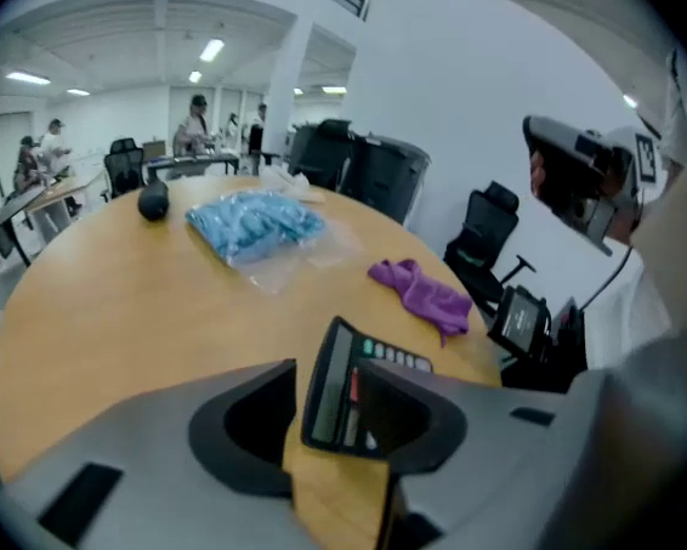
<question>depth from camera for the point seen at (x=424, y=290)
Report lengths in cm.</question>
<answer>28.4 centimetres.</answer>
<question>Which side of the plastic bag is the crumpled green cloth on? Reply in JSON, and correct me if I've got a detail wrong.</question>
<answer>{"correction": "The crumpled cloth is purple, not green.", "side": "right"}</answer>
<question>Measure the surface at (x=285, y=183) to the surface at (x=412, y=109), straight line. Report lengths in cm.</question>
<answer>194.3 centimetres.</answer>
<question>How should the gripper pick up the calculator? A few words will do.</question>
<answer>Grip its edges gently, avoiding the keys.</answer>
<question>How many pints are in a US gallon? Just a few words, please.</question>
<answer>Eight pints.</answer>
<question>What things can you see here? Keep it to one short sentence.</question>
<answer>A wooden table with a calculator, a cloth, a plastic bag of blue material and a dark rounded object, with chairs and people behind.</answer>
